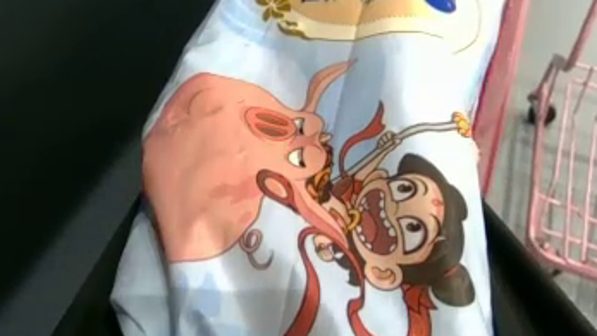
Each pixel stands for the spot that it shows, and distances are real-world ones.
measured distance pixel (x=522, y=147) to pixel (x=563, y=37) ... 0.6 meters
pixel (x=530, y=219) depth from viewpoint ... 1.4 meters
true distance pixel (x=573, y=276) to pixel (x=547, y=2) ... 1.1 meters
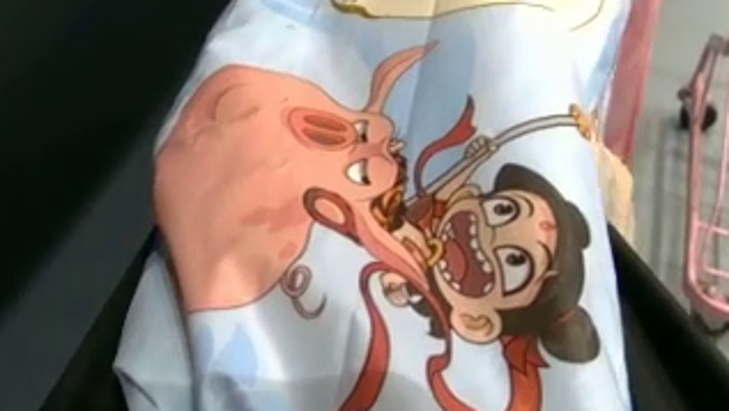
pixel (x=693, y=88) depth from viewpoint ... 1.7 meters
true distance pixel (x=707, y=168) to pixel (x=693, y=10) ... 0.6 meters
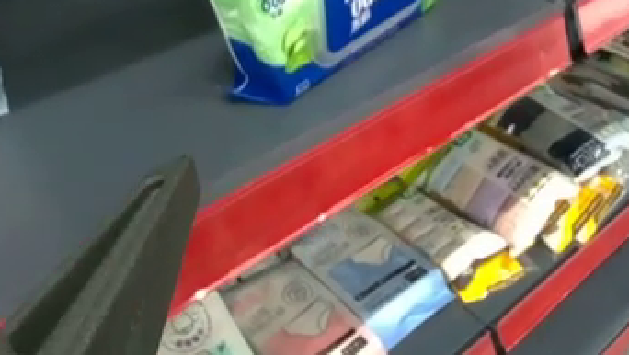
the shelf at (x=78, y=208) depth from viewpoint ... 0.3 meters
true distance the shelf at (x=78, y=208) to pixel (x=528, y=227) ... 0.6 meters
